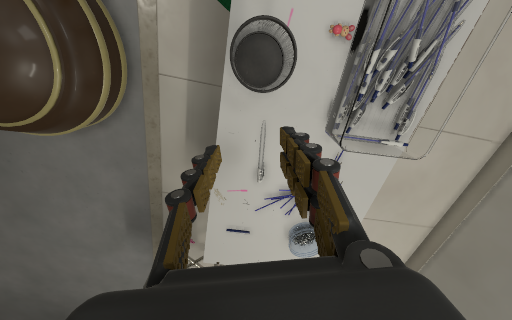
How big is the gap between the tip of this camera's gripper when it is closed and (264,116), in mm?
199

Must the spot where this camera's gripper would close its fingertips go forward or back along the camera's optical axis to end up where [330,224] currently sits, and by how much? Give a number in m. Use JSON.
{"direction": "back", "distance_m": 0.095}

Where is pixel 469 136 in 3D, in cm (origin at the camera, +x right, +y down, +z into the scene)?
(96.1, -10.6, 82.4)

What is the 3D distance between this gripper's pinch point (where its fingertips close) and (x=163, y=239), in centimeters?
10.1

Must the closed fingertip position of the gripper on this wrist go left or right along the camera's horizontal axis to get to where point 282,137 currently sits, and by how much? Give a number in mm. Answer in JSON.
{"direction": "right", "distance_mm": 29}

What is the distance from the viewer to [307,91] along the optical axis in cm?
33.3

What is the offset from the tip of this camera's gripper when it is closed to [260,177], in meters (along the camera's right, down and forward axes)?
(0.014, 0.039, 0.226)

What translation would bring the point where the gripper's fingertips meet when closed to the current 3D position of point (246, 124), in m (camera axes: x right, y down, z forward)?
(-0.014, -0.068, 0.186)

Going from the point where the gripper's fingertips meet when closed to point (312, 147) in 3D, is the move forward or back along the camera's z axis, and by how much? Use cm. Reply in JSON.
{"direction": "back", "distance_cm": 4.5}

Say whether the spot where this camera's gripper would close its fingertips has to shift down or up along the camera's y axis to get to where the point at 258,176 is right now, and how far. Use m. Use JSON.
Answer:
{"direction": "down", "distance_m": 0.037}

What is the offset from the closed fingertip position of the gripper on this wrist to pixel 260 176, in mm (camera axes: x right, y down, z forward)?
(14, 37, 225)

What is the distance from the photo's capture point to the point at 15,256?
3.385 feet

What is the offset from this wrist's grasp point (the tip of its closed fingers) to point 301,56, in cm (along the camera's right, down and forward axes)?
(8.1, -17.3, 13.9)

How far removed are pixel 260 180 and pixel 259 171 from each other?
0.023 metres

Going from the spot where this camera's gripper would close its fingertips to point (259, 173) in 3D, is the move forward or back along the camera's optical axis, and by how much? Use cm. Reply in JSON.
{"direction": "forward", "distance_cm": 22.1}

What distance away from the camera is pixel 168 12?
592 millimetres

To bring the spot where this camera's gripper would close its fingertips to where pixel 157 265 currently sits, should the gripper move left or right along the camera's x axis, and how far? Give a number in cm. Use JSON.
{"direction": "left", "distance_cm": 3.3}

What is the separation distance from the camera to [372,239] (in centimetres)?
108.8
